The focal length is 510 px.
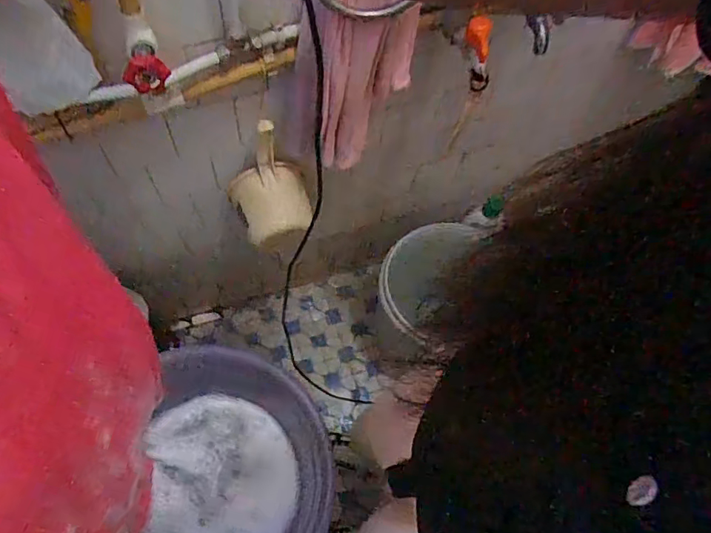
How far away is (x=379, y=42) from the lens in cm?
65.7

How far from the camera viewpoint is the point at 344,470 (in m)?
1.269

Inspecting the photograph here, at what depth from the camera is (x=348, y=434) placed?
4.307ft

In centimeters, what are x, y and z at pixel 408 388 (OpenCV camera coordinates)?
(13.8, 33.0, 139.1)

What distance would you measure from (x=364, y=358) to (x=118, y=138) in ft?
2.870

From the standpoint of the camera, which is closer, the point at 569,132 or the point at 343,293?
the point at 569,132

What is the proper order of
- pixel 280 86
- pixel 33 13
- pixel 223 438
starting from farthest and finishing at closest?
pixel 223 438 → pixel 280 86 → pixel 33 13

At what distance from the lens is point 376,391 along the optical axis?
1.387m

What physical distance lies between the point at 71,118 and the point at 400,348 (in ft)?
3.325

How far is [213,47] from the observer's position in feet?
2.185

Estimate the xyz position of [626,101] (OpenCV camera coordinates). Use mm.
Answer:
(527, -321, 1103)

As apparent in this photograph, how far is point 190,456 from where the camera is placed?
2.832 ft

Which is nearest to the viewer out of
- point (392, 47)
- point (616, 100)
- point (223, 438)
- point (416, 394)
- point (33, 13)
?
point (33, 13)

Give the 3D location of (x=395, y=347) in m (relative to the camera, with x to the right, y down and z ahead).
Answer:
(0.107, 0.225, 1.427)

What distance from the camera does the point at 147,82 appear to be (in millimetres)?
571

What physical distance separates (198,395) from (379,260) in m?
0.698

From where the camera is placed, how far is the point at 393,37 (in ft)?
2.152

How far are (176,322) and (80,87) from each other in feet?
2.892

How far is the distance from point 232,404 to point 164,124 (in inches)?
19.63

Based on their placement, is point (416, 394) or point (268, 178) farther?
point (416, 394)

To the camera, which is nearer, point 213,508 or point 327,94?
point 327,94

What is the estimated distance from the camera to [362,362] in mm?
1420

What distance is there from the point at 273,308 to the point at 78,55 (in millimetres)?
958
